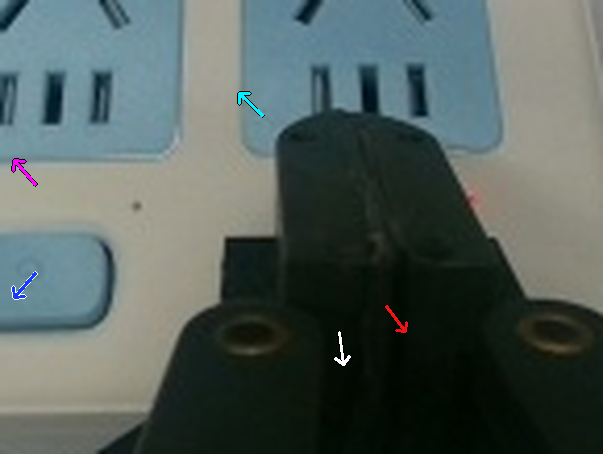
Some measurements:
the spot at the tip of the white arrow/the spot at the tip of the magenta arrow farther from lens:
spot at the tip of the magenta arrow
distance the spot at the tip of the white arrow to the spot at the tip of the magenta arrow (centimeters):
5.8
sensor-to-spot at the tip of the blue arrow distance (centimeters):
10.8
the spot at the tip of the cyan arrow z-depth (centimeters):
11.8
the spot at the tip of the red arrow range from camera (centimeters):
7.6
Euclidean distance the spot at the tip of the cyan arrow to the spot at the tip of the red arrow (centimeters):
5.2
